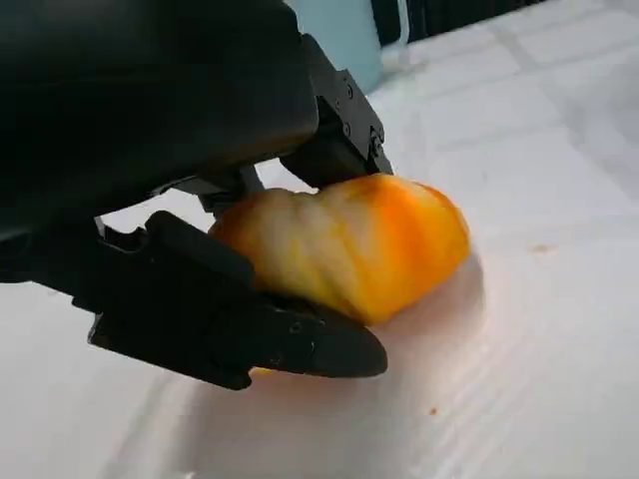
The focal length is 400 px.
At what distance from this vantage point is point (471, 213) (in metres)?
0.179

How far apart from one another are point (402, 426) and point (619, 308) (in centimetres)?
7.7

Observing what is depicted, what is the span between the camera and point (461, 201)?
0.188 metres

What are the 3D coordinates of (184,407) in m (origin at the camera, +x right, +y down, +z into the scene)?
(-0.056, 0.066, 0.155)

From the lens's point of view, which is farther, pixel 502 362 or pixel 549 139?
pixel 549 139

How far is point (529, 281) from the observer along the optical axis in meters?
0.141

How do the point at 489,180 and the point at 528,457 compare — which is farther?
the point at 489,180

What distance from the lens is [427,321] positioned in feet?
0.473

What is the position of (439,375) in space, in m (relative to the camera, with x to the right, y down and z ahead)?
(0.037, 0.044, 0.127)

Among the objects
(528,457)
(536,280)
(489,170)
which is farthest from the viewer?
(489,170)

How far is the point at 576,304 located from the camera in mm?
128

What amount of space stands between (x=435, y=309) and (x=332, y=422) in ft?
0.180

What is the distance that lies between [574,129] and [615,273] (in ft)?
0.327

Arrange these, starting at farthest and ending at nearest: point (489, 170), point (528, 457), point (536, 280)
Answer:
1. point (489, 170)
2. point (536, 280)
3. point (528, 457)

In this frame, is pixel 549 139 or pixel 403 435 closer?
pixel 403 435

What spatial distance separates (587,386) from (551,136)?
0.139m

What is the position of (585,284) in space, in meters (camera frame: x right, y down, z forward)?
(0.088, 0.015, 0.132)

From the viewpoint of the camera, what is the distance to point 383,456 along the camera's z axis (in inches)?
4.50

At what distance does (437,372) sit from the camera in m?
0.128

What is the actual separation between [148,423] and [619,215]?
0.658 ft

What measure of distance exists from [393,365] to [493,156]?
130 millimetres

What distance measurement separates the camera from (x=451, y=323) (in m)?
0.140

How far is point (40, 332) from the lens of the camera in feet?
0.774
